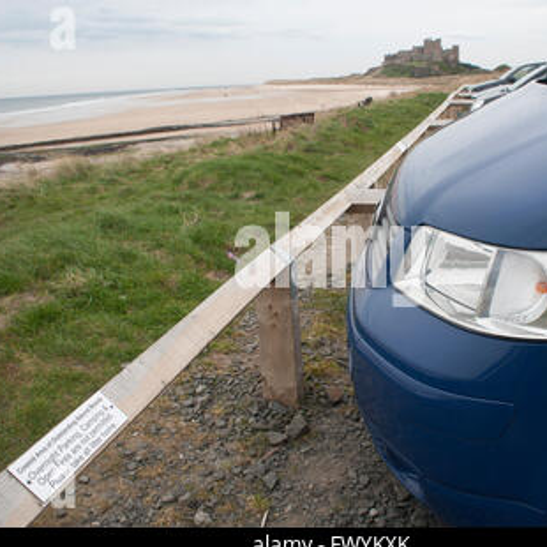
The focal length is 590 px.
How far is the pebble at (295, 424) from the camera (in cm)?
263.9
